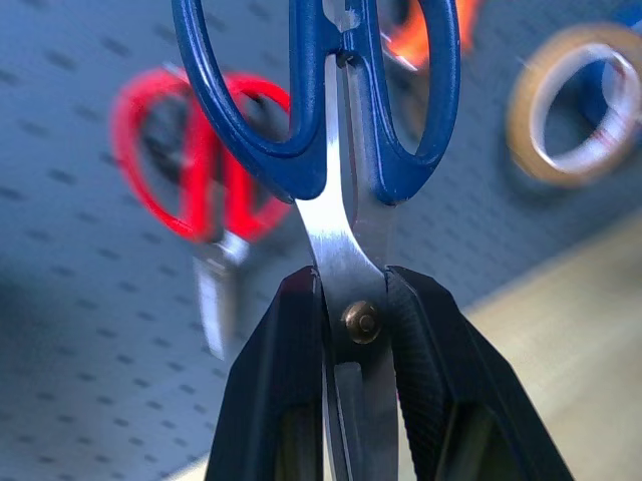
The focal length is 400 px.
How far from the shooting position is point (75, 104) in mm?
190

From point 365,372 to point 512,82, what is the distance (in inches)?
11.72

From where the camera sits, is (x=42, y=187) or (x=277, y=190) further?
(x=42, y=187)

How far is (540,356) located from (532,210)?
5.59 inches

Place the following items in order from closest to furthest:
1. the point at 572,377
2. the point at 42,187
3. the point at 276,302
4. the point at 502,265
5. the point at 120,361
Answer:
the point at 276,302 < the point at 42,187 < the point at 120,361 < the point at 572,377 < the point at 502,265

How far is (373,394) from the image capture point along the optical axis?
93mm

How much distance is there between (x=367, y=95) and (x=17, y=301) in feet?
0.753

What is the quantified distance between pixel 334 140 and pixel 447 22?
0.058 m

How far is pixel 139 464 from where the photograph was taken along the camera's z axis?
0.308 m

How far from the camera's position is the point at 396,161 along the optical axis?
9.8cm

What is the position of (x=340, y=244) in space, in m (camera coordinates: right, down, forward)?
(0.005, 0.000, 0.091)

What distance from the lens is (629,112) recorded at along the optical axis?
0.304m

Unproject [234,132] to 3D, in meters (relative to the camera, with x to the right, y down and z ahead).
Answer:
(-0.017, -0.022, 0.079)

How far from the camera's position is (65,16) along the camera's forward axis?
176 mm

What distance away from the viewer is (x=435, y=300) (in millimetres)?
80

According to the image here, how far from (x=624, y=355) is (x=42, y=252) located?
0.421 meters

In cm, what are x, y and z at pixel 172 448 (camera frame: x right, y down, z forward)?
(-12.0, 16.6, 31.4)

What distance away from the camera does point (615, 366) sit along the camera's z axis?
0.311 metres

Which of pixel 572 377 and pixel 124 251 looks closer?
pixel 124 251

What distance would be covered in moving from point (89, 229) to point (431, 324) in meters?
0.209

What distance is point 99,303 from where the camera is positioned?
0.784 feet

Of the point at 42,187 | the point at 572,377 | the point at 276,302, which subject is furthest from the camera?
the point at 572,377
